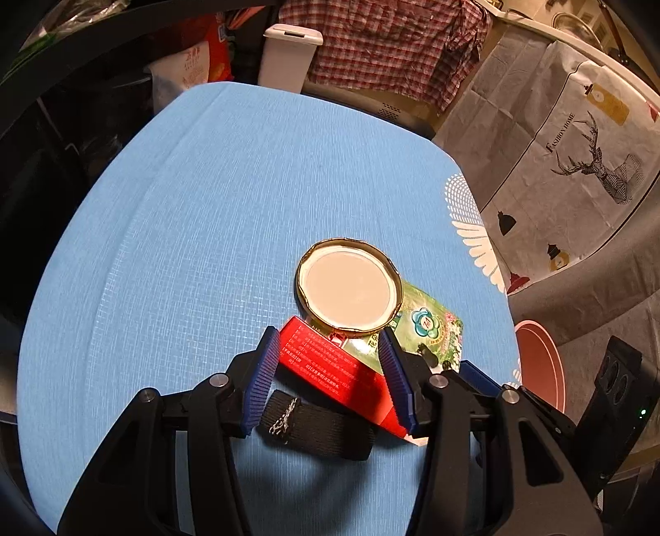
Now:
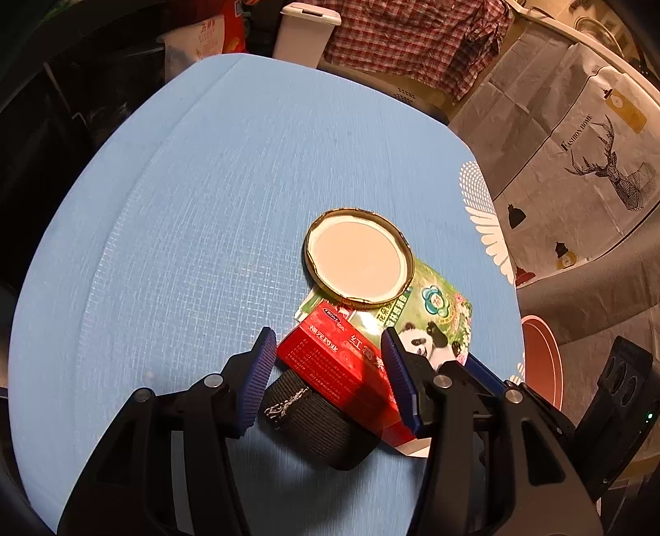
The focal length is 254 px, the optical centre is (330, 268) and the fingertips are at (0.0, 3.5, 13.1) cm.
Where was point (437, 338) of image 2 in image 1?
[428, 358]
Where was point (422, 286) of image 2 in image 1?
[411, 310]
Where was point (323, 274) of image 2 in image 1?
[315, 306]
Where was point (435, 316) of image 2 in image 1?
[425, 338]
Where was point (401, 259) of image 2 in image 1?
[390, 285]
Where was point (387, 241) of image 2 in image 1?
[376, 268]
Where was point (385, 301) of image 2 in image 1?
[376, 328]
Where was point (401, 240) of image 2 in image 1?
[390, 266]
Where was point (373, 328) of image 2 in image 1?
[366, 354]
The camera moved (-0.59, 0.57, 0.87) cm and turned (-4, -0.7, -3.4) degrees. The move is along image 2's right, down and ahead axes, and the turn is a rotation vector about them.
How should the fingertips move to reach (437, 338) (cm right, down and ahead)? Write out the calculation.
Match in image 1: (428, 358)
Lens distortion: too large to triangulate
Estimated depth ≈ 16.3 cm
Right of the camera ≈ 7.5 cm
Down from the camera ≈ 5.0 cm
From the fingertips = (right, down, depth) − fingertips = (7.5, 5.0, 16.3) − (0.0, 3.5, 13.1) = (7.5, 1.5, 3.2) cm
Would the fingertips close on that exact spot? no
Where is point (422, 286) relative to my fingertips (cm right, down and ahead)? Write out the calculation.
Match in image 1: (411, 310)
Lens distortion: too large to triangulate
Estimated depth ≈ 18.1 cm
Right of the camera ≈ 6.8 cm
Down from the camera ≈ 1.4 cm
From the fingertips = (right, down, depth) − fingertips = (6.8, 1.4, 18.1) − (0.0, 3.5, 13.1) = (6.8, -2.1, 5.0) cm
Would the fingertips close on that exact spot? no
